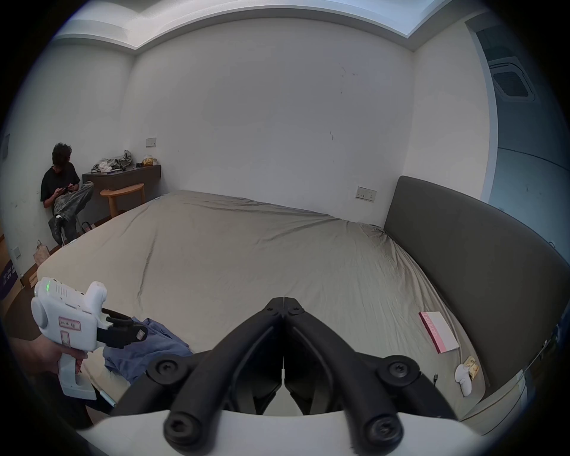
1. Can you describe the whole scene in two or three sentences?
A wide fisheye view shows a bedroom with a large bed covered by a plain greyish-beige sheet and a dark headboard on the right. A person in dark clothing sits near a desk and a wooden chair at the far left, while a hand holds a white device with black jaws nearer the camera. A dark blue cloth lies on the bed close to that device, and a pink and white item rests near the headboard.
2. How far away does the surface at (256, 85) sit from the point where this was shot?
1035 millimetres
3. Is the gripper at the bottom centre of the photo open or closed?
It looks closed.
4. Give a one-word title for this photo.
Bedroom
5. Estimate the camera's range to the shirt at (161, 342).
269 millimetres
